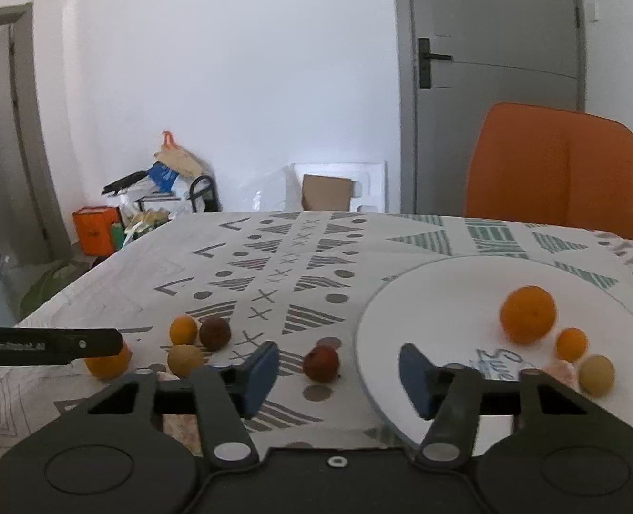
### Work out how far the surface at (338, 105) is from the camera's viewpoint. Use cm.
Approx. 156 cm

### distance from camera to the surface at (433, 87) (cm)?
Approx. 140 cm

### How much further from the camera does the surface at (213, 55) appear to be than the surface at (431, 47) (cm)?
Approx. 29 cm

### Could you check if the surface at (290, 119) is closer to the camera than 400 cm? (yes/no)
Yes

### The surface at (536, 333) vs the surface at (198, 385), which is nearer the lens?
The surface at (198, 385)

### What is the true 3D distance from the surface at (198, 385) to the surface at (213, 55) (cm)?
Approx. 194 cm

